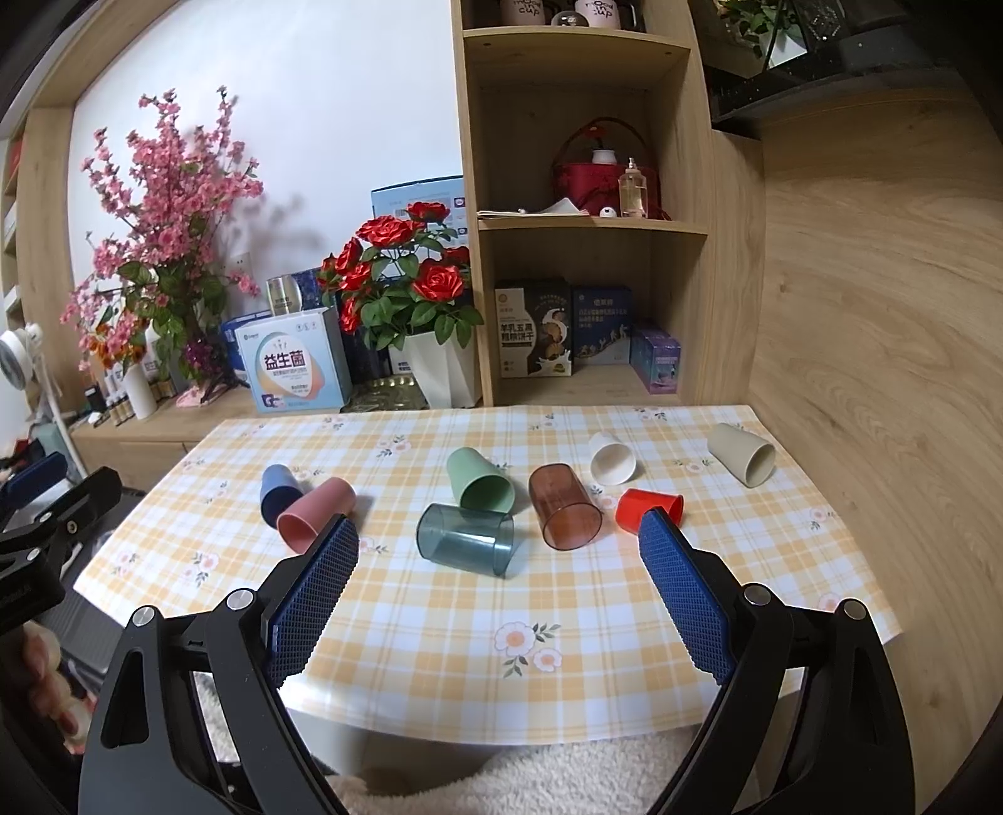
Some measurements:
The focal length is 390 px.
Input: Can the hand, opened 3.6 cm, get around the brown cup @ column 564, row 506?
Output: no
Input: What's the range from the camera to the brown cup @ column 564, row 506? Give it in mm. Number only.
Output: 394
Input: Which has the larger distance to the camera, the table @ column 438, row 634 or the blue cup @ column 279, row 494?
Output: blue cup
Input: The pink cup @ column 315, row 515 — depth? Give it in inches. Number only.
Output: 16.1
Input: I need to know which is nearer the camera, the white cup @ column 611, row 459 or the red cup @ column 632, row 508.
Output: red cup
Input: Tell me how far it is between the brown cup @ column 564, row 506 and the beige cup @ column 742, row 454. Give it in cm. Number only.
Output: 28.9
